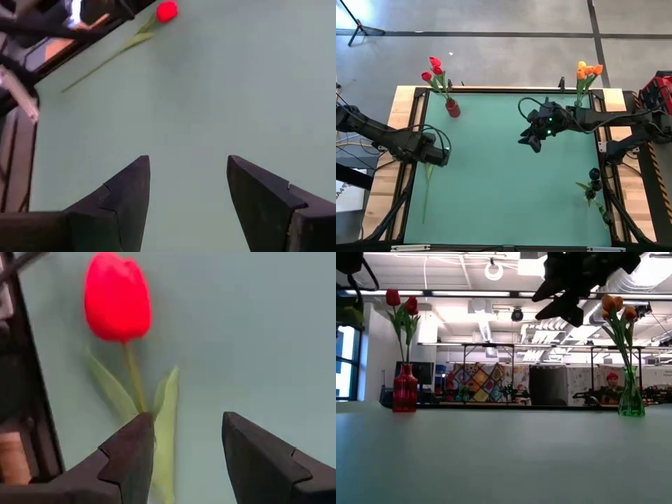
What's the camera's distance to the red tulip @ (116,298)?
approx. 14.2 cm

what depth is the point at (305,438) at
approx. 18.1 cm

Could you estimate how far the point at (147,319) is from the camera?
approx. 15.5 cm

